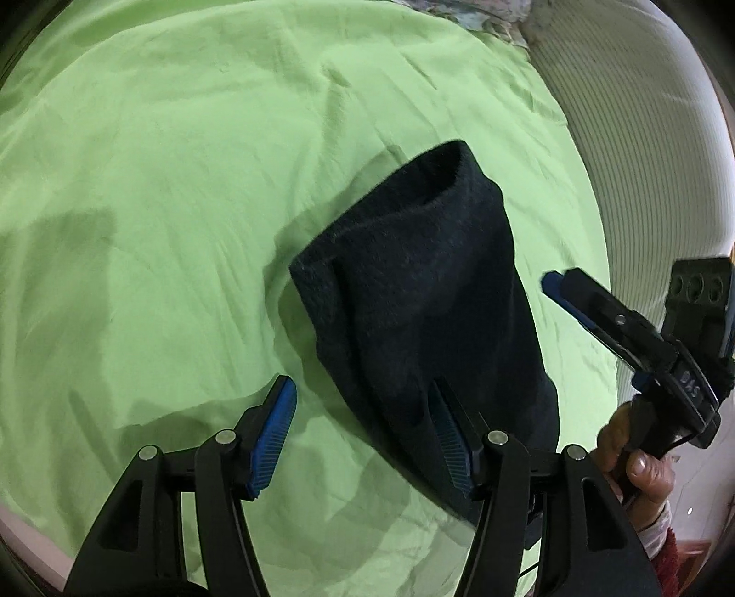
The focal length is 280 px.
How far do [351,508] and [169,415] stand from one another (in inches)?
4.58

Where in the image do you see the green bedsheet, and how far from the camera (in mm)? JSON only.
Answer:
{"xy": [161, 184], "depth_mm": 90}

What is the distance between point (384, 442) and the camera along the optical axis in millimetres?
148

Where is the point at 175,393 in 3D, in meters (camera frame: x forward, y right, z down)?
(0.095, -0.078, 0.036)

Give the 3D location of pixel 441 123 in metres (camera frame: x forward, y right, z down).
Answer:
(0.174, 0.059, -0.137)

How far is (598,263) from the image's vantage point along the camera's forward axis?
39.1cm

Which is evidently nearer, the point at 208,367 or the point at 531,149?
the point at 208,367

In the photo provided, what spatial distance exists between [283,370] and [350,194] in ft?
0.306

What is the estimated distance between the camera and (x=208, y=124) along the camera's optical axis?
0.098 meters

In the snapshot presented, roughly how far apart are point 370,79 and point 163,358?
0.193m

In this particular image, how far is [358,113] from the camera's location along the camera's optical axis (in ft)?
0.455

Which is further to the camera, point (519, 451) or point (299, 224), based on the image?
point (299, 224)

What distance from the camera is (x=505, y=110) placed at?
22.8cm

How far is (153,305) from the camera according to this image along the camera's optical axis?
0.092m

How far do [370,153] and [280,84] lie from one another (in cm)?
6.6

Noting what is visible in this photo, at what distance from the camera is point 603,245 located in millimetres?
396

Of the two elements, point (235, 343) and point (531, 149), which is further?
point (531, 149)

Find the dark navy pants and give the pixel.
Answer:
(427,294)

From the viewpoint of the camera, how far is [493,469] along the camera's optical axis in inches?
2.50

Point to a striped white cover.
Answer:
(643, 161)
